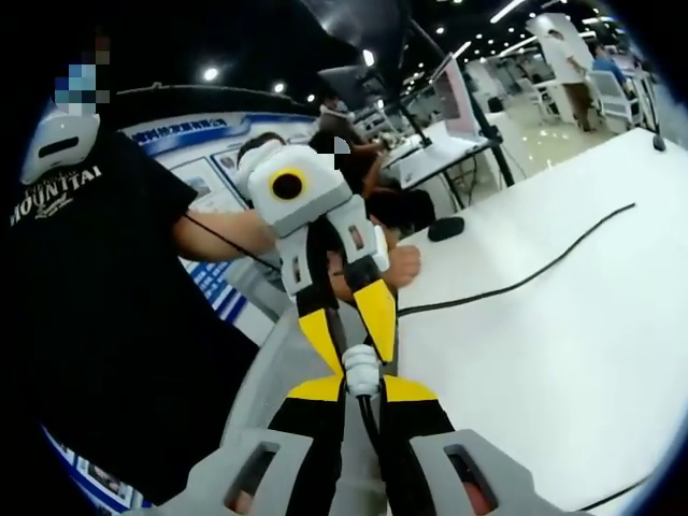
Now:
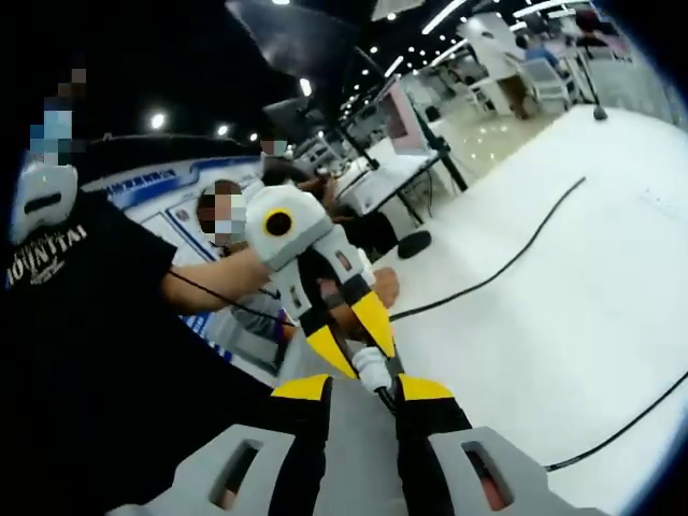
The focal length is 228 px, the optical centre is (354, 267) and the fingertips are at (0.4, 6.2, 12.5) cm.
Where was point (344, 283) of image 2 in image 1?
[351, 263]
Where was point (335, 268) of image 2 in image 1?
[346, 244]
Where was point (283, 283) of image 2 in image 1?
[287, 251]
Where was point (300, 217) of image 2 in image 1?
[313, 182]
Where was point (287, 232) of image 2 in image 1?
[296, 197]
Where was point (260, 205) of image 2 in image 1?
[270, 164]
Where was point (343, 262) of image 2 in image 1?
[355, 239]
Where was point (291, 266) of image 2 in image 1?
[300, 233]
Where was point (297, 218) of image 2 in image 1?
[309, 183]
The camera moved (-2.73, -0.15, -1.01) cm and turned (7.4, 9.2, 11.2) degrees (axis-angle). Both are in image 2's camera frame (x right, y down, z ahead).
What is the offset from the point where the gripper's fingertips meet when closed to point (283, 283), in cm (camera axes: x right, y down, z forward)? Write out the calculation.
Match in image 1: (287, 251)
Lens distortion: small
With the camera's turn undone = (287, 251) rotated by (-7.4, -9.2, -11.2) degrees = (246, 298)
Parallax in x = 246 - 283 = -37 px
Pixels from centre = 246 - 354 = -108 px
Depth = (focal length × move right - pixels from centre × move ahead) / parallax = (228 × (-2.73) - (-108) × (-1.01)) / (-37) = (-622.44 - 109.08) / (-37) = -731.52 / (-37) = 19.8 cm
Right of the camera ≈ -6.4 cm
Down from the camera ≈ 1.4 cm
From the fingertips = (right, down, depth) - fingertips = (-6.4, 1.4, 19.8) - (0.4, 6.2, 12.5) = (-6.8, -4.8, 7.3) cm
Is that point where the fingertips would close? no
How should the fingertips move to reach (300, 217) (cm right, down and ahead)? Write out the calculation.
Match in image 1: (313, 182)
Lens distortion: small
With the camera's turn undone = (313, 182) rotated by (-7.4, -9.2, -11.2) degrees = (263, 224)
Parallax in x = 263 - 300 = -37 px
Pixels from centre = 263 - 354 = -91 px
Depth = (focal length × move right - pixels from centre × move ahead) / parallax = (228 × (-2.73) - (-91) × (-1.01)) / (-37) = (-622.44 - 91.91) / (-37) = -714.35 / (-37) = 19.3 cm
Right of the camera ≈ -4.7 cm
Down from the camera ≈ -4.4 cm
From the fingertips = (right, down, depth) - fingertips = (-4.7, -4.4, 19.3) - (0.4, 6.2, 12.5) = (-5.1, -10.6, 6.8) cm
Is that point where the fingertips would close? no
